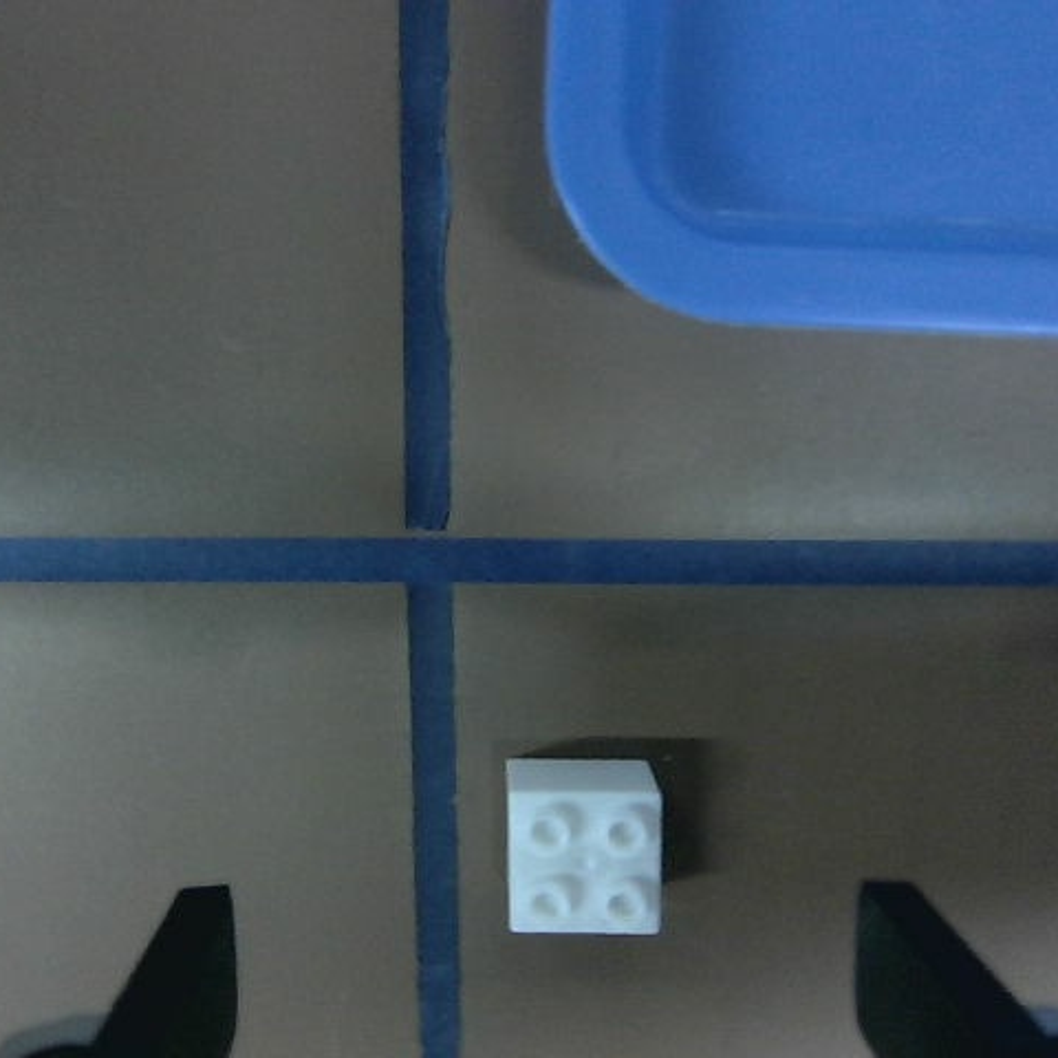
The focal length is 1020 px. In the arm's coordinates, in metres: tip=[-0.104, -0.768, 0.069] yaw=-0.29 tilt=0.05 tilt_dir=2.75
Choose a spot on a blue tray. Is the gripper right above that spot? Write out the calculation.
Blue tray: at (840, 164)
Spot straight below the gripper: (544, 773)
Error right in the image ≈ 0.063 m
Error up in the image ≈ 0.126 m
Image right, in the arm's axes = (cos(yaw), sin(yaw)) = (cos(-0.29), sin(-0.29)) = (0.958, -0.286)
Image up, in the arm's axes = (-sin(yaw), cos(yaw)) = (0.286, 0.958)
Move = error right · image right + error up · image up = 0.063 · (0.958, -0.286) + 0.126 · (0.286, 0.958) = (0.096, 0.103) m
Target = tip + move = (-0.104, -0.768) + (0.096, 0.103) = (-0.008, -0.665) m
Length of the move = √(0.096² + 0.103²) = 0.141 m
Lined up (within 0.02 m)? 0.141 ≥ 0.02, so no
